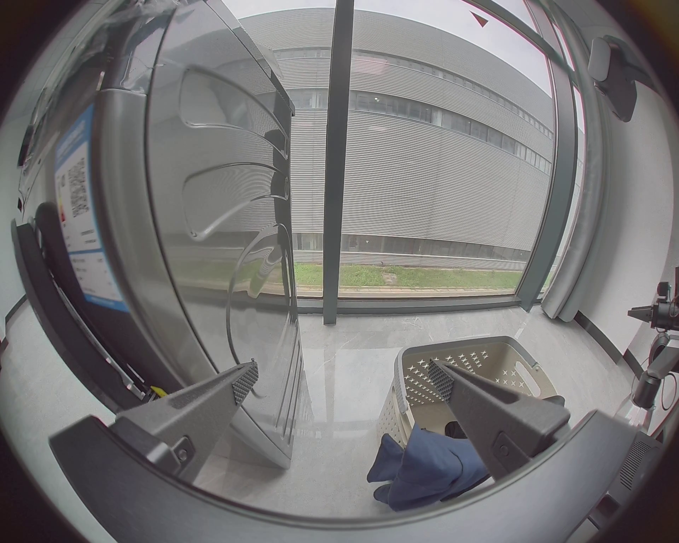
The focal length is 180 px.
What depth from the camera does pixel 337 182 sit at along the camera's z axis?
612 mm

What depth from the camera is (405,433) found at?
0.731 ft

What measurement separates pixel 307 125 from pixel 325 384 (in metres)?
1.002

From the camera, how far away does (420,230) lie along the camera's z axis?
870 millimetres

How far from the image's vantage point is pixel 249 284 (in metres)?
0.209

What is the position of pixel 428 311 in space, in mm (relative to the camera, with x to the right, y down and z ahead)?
(524, 241, 1006)

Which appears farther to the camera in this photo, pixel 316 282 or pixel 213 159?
pixel 316 282

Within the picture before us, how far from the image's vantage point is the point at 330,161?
578 millimetres

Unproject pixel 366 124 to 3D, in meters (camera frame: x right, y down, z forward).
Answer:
(0.116, -0.615, 0.645)

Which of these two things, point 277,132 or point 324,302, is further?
point 324,302

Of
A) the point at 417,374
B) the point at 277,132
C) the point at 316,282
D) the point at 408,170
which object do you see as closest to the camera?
the point at 277,132

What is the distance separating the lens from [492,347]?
1.260ft

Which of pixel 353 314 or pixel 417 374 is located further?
pixel 353 314

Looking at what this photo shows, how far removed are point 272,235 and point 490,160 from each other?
3.643 feet

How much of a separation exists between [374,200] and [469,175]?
1.714 feet

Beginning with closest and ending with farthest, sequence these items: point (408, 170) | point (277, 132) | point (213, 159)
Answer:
point (213, 159) → point (277, 132) → point (408, 170)

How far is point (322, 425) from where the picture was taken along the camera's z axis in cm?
47.3

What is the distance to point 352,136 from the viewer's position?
668 mm

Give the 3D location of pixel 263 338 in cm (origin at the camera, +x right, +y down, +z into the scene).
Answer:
(-11.2, 10.0, 25.2)

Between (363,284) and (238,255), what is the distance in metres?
0.862

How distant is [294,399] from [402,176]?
3.128 feet

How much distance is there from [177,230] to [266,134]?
0.680 feet

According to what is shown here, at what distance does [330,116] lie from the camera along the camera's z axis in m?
0.510
